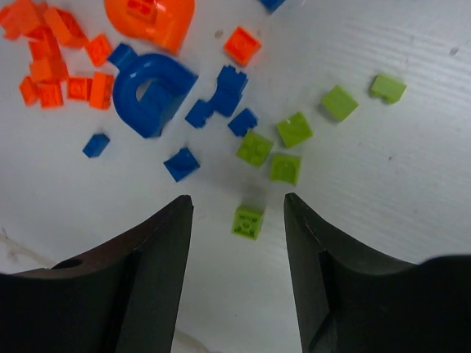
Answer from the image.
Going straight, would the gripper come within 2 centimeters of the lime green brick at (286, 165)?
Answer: no
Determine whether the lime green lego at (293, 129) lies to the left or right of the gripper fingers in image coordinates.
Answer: right
